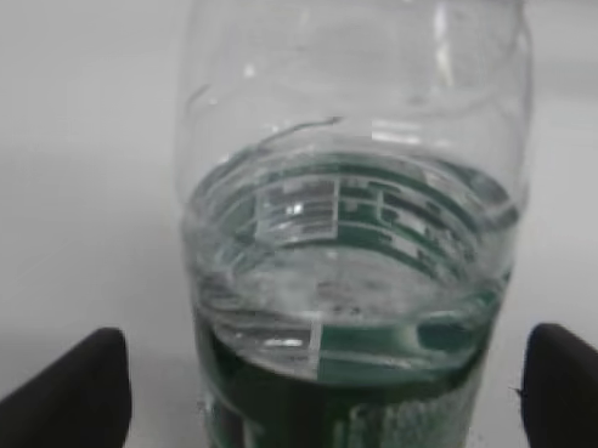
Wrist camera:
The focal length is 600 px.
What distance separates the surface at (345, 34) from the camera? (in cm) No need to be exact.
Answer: 43 cm
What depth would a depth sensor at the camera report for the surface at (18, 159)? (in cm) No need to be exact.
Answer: 30 cm
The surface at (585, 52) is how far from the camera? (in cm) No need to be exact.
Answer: 41 cm
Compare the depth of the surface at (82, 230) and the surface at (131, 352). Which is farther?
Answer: the surface at (82, 230)
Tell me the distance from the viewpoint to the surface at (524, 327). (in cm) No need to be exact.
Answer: 21 cm
